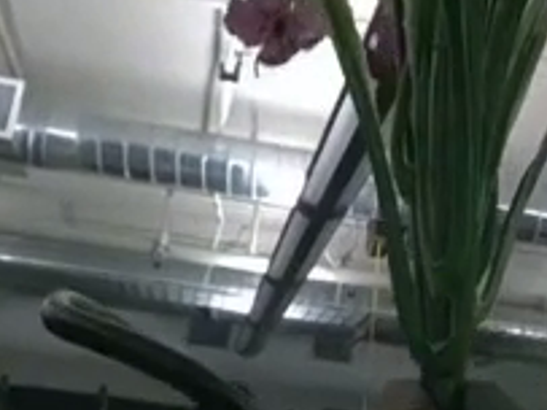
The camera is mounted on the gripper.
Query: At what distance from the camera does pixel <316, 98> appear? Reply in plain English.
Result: Roughly 3.84 m from the viewpoint.
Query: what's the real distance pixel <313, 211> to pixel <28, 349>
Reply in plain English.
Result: Around 1.82 m.
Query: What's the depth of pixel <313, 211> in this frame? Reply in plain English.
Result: Close to 4.05 m.
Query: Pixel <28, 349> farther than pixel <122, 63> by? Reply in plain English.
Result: Looks like 0.88 m.
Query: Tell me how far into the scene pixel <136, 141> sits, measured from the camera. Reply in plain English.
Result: Approximately 4.02 m.
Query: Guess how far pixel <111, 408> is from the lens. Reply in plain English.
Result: 4.38 m, roughly.
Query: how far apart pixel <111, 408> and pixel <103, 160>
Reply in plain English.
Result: About 1.25 m apart.
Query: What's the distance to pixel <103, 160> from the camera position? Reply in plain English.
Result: Looks like 4.07 m.
